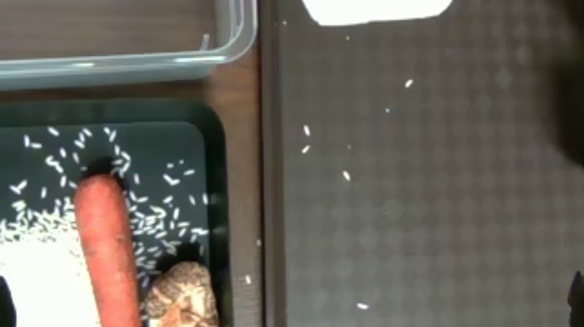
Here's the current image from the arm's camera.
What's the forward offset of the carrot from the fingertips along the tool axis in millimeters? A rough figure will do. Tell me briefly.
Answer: About 197 mm.
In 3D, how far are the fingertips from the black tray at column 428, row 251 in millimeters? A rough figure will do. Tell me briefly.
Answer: Approximately 316 mm.
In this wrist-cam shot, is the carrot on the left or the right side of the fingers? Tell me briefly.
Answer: My answer: left.
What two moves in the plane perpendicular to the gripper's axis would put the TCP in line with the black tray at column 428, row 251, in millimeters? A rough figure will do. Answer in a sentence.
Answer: The gripper should go 89 mm to the right and 194 mm down.
